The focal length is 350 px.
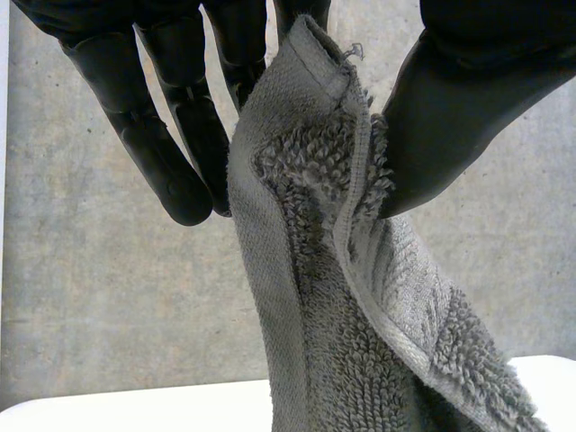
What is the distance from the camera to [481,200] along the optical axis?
83.2 centimetres

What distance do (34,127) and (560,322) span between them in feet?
4.107

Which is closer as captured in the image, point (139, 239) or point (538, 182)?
point (139, 239)

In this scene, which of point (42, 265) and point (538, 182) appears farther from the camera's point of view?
point (538, 182)

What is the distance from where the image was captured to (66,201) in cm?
61.1

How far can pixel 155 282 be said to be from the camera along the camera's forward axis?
2.140 feet

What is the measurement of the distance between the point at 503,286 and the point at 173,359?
77.5cm

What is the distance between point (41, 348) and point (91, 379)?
99 mm

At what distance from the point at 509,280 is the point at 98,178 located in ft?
3.081

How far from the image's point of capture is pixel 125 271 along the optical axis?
63.9 cm

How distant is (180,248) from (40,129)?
1.019 feet

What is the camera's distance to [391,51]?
771 millimetres

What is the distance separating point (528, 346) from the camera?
0.882 meters

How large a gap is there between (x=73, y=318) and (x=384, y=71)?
2.577ft

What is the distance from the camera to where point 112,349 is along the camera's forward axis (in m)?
0.636

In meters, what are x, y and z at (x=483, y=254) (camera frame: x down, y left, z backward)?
(0.084, -0.465, -0.838)

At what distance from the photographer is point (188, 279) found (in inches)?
26.26

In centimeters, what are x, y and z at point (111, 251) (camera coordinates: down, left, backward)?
(5.9, 31.9, -63.2)

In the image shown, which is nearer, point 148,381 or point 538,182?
point 148,381

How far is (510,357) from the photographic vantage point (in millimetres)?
867

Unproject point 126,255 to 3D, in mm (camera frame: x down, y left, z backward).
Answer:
(66, 295, -638)
